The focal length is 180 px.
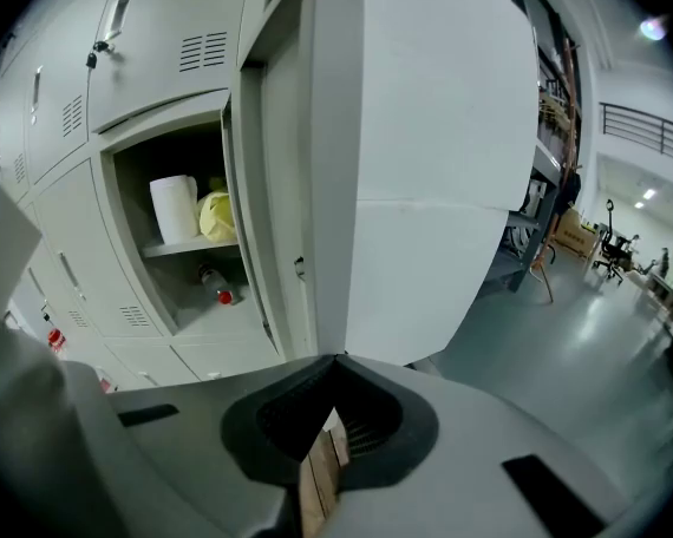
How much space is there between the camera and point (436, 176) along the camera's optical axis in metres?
0.23

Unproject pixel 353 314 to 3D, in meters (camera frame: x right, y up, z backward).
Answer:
(0.031, -0.082, -0.314)

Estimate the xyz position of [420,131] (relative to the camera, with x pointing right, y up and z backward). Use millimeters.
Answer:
(115, 191, -197)

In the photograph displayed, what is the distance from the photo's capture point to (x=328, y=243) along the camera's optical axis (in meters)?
0.09

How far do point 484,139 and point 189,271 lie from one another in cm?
79.8

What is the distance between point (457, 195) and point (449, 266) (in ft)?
0.47

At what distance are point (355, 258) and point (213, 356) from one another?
0.46 m

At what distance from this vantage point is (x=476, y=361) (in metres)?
0.50

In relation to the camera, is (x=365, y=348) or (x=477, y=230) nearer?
(x=477, y=230)

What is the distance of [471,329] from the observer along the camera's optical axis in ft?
2.04

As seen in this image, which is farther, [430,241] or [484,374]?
[484,374]

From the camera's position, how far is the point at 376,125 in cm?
19.0

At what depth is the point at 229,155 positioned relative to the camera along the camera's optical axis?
206 mm

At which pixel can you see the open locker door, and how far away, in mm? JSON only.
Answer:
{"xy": [436, 152], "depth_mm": 214}

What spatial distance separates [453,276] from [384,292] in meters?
0.18

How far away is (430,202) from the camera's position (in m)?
0.25

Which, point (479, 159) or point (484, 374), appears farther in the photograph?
point (484, 374)

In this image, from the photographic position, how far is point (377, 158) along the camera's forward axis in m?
0.21
